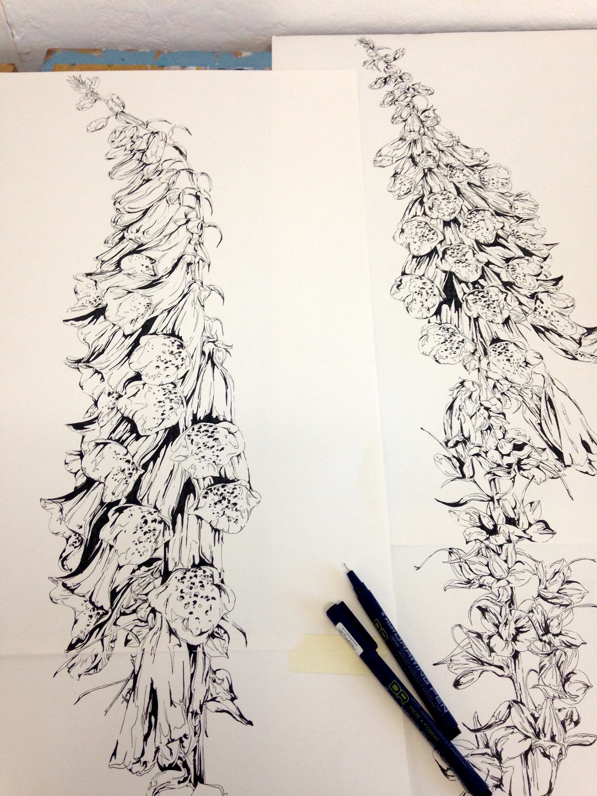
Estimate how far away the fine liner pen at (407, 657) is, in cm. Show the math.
Opposite edges: (347, 571), (455, 737)
Real size parallel to the image plane: about 12.2 cm
Size in pixels = sqrt((455 - 347)^2 + (737 - 571)^2) = 198 px
Focal length: about 760 px
Distance from the camera = focal length * real size / size in pixels = 760 * 12.2 / 198 = 46.8 cm
